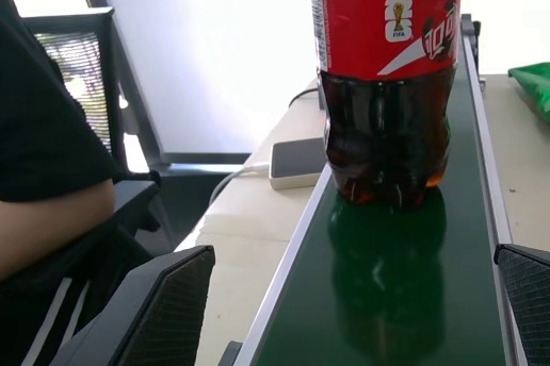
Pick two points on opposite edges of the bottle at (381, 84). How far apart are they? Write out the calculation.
True size ≈ 5.9 cm
Edges: (319, 84), (451, 84)
Size in pixels = 451 - 319 = 132 px
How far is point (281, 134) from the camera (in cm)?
50.1
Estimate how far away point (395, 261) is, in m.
0.17
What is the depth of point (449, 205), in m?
0.20
